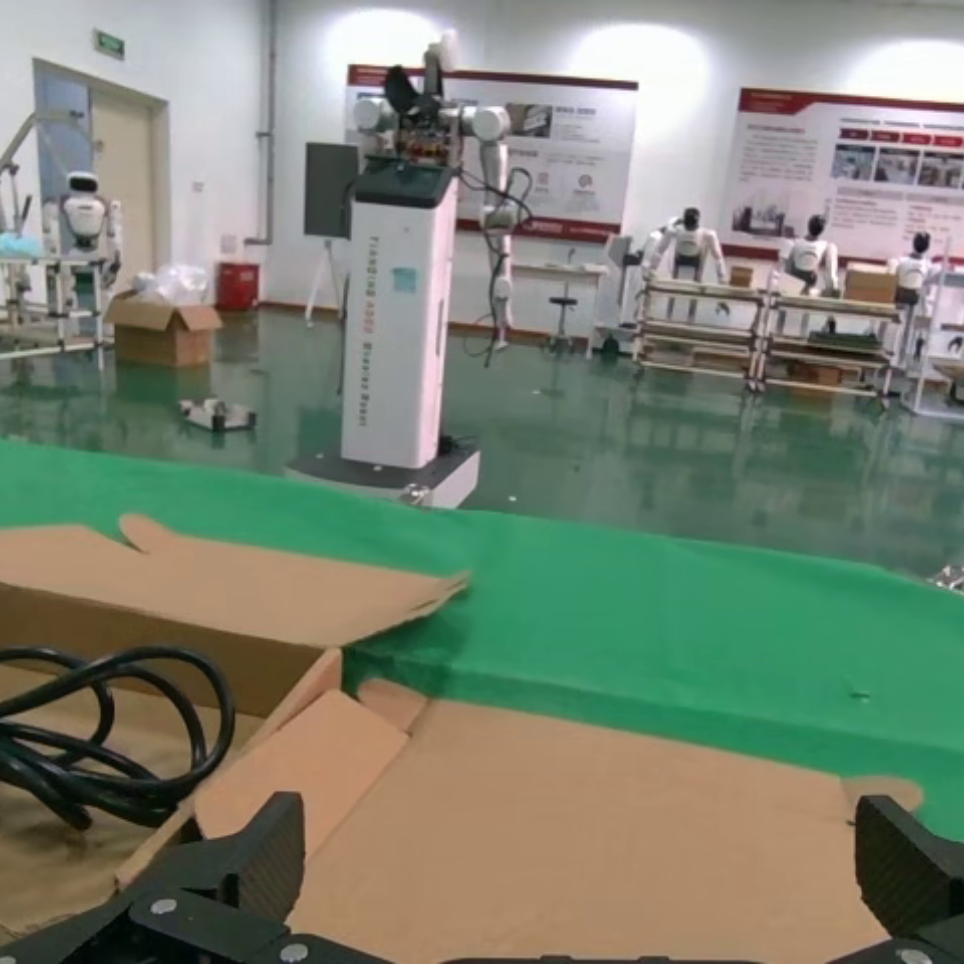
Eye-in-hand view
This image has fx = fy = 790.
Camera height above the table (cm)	28.6
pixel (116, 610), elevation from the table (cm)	5.0
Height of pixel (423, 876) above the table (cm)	3.3
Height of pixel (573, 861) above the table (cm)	1.8
